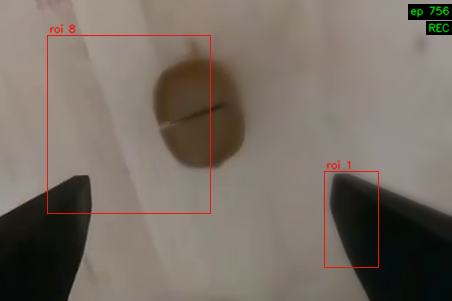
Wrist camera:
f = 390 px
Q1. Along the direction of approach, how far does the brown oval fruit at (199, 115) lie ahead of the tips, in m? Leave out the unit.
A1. 0.110

